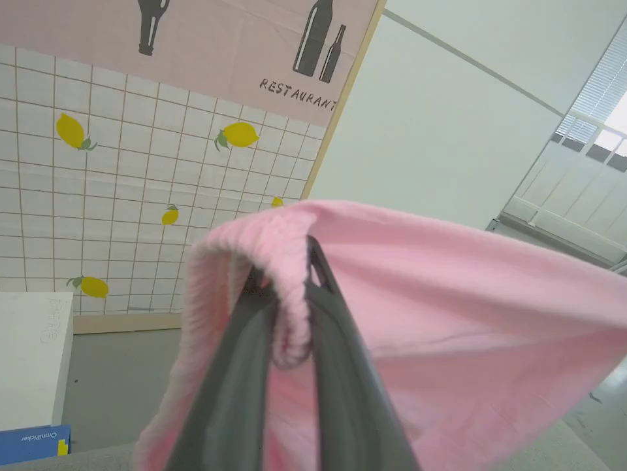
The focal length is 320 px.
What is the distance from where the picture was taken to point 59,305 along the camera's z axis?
1.965 ft

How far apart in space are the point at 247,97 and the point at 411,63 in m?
0.563

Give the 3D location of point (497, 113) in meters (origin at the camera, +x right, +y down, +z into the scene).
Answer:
(0.652, -0.438, 1.197)

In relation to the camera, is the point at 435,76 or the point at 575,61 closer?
the point at 435,76

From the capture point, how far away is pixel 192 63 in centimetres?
50.0

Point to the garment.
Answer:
[449, 295]

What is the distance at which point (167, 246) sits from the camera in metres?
0.676

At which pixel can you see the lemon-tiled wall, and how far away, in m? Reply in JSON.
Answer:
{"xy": [25, 197], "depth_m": 0.490}

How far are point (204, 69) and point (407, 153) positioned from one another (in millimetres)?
772

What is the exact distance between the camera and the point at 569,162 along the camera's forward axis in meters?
2.923

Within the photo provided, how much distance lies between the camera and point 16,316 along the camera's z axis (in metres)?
0.542

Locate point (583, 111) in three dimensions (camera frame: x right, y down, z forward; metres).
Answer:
(2.220, -1.023, 2.778)

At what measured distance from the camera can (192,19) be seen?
467 mm

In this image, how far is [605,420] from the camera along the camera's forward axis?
133.2 centimetres

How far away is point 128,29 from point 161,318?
0.643 m

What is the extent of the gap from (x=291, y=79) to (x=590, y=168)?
3186 mm

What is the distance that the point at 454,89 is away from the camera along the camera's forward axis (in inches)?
40.91

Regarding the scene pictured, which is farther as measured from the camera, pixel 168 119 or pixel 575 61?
pixel 575 61

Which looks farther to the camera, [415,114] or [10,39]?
[415,114]
